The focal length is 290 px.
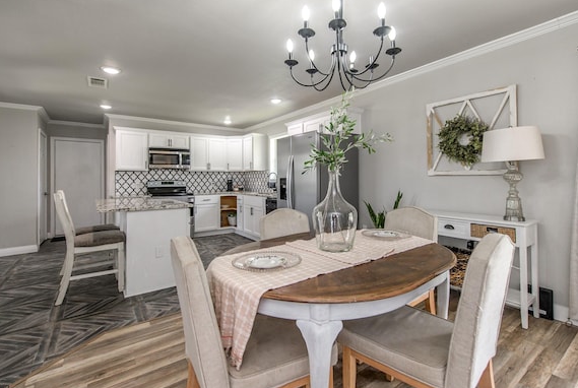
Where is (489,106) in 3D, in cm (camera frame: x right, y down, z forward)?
(190, -83, 286)

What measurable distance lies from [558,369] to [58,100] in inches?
246

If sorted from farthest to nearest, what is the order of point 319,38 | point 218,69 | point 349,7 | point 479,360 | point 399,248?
point 218,69 → point 319,38 → point 349,7 → point 399,248 → point 479,360

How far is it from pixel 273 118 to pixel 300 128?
150 centimetres

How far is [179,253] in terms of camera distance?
1.05 m

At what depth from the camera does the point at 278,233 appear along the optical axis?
7.39 ft

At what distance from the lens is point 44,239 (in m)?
5.36

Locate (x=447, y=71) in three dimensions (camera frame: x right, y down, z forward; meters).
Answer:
(1.67, -1.29, 3.16)

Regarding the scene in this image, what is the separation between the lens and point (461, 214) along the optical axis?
113 inches

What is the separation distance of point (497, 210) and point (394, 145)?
1311mm

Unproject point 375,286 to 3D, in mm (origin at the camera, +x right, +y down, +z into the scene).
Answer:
(331, 360, 1137)

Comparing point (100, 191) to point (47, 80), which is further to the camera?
point (100, 191)

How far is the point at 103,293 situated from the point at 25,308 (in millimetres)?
629

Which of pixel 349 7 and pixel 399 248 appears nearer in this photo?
pixel 399 248

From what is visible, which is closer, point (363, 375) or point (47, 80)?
point (363, 375)

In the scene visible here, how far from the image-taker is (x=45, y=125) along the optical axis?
5413 mm

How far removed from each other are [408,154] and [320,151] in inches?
94.3

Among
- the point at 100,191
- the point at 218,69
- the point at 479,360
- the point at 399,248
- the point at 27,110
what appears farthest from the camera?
the point at 100,191

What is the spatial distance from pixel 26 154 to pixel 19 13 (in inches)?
134

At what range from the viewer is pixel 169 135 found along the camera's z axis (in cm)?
560

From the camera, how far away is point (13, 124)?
14.6 feet

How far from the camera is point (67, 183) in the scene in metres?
5.85

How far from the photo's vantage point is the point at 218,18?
224cm
